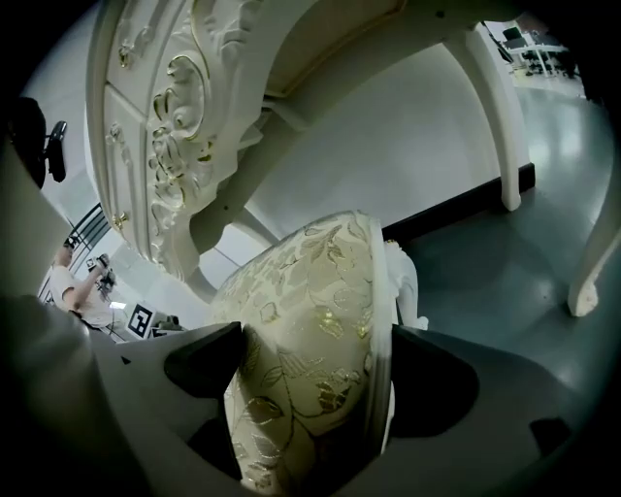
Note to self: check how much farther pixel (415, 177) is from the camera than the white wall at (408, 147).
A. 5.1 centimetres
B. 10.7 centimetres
A

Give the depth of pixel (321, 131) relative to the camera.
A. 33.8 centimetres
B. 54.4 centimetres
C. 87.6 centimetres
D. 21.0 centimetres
A

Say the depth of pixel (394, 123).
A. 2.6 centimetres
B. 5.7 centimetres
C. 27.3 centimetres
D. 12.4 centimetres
C

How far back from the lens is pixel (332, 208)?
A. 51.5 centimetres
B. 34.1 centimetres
A

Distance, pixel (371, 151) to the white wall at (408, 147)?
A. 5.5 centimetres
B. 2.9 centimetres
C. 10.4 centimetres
C

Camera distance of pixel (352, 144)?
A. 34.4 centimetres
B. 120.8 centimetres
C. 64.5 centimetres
A

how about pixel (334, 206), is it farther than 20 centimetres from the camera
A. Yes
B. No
A

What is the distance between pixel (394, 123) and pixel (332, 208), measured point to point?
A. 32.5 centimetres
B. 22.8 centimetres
A

